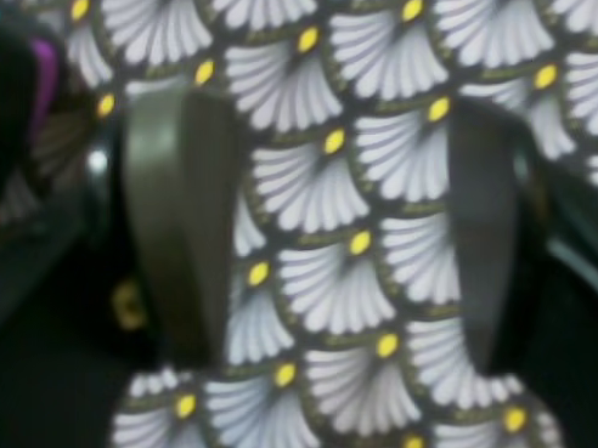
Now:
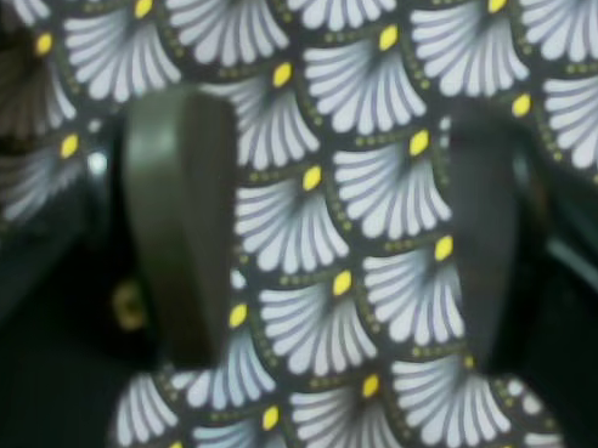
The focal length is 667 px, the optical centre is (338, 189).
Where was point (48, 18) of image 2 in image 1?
[110, 81]
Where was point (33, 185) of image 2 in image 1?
hidden
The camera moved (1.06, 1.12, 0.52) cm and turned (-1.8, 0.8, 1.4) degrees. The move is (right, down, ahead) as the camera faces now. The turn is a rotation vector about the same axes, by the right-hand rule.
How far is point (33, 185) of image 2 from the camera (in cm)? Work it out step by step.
Match in image 1: hidden, so can't triangulate
Depth: about 16.5 cm
